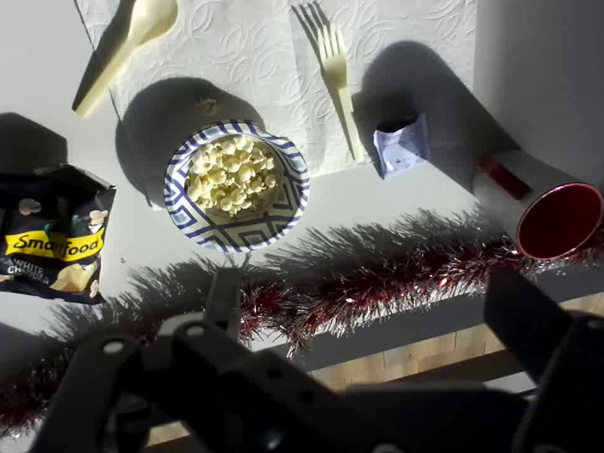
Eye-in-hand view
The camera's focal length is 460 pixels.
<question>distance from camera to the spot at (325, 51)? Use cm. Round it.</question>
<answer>It's 45 cm away.</answer>
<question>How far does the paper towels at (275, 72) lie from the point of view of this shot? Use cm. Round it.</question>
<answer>The paper towels at (275, 72) sits about 45 cm away.</answer>
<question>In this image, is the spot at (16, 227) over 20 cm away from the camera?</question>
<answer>Yes.</answer>
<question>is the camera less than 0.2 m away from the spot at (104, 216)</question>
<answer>No.</answer>
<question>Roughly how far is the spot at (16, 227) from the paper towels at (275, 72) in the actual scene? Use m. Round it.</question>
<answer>Approximately 0.29 m.</answer>
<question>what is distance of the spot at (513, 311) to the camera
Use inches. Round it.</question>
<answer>The depth is 6 in.</answer>
